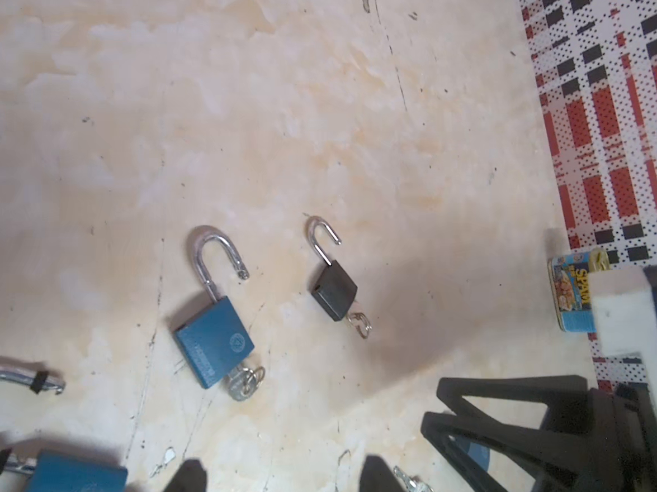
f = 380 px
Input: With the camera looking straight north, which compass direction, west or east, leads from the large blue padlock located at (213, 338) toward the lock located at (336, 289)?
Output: east
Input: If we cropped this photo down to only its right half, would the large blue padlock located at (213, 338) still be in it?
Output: no
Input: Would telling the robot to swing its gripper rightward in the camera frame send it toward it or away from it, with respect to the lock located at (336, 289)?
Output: toward it
